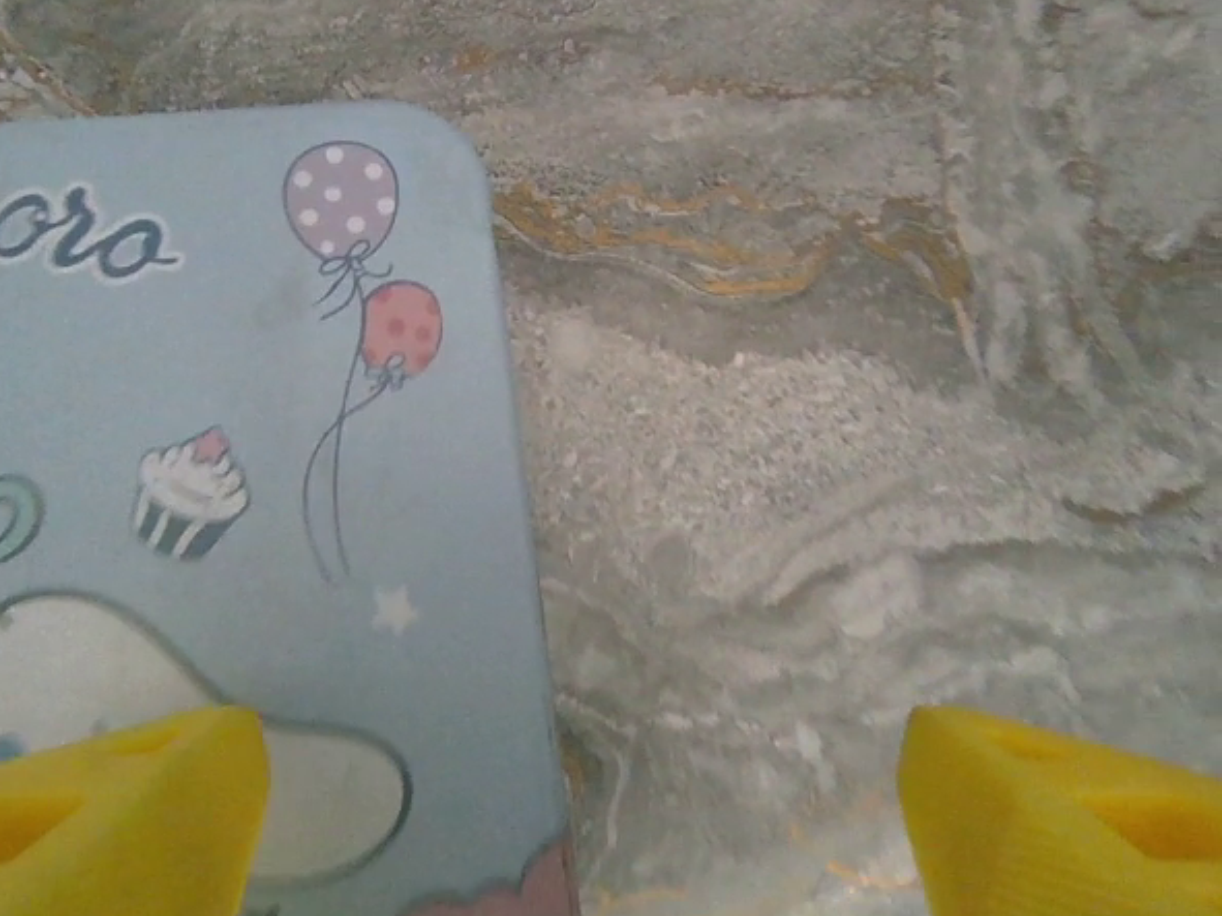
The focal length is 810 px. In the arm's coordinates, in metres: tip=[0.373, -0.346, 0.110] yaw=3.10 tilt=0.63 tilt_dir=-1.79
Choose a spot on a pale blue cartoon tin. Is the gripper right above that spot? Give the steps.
Pale blue cartoon tin: at (207, 470)
Going straight down, the gripper lands at: (568, 731)
Gap right in the picture ≈ -0.046 m
Gap up in the picture ≈ 0.033 m
Picture right, in the arm's axes = (cos(yaw), sin(yaw)) = (cos(3.10), sin(3.10)) = (-0.999, 0.042)
Picture up, in the arm's axes = (-sin(yaw), cos(yaw)) = (-0.042, -0.999)
Move = gap right × picture right + gap up × picture up = -0.046 × (-0.999, 0.042) + 0.033 × (-0.042, -0.999) = (0.045, -0.035) m
Goal = tip + move = (0.373, -0.346) + (0.045, -0.035) = (0.418, -0.381) m
Distance to move = √(0.045² + (-0.035)²) = 0.057 m
Lined up (within 0.02 m)? 0.057 ≥ 0.02, so no
